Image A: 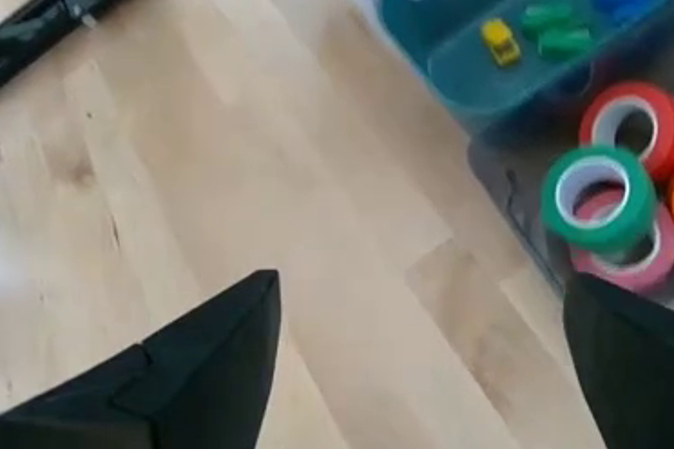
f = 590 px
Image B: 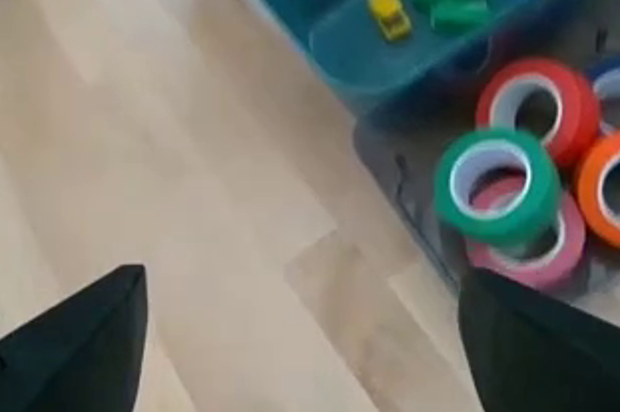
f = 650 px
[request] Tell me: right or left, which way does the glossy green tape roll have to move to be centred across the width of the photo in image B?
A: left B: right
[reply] A
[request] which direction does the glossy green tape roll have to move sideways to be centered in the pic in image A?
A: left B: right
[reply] A
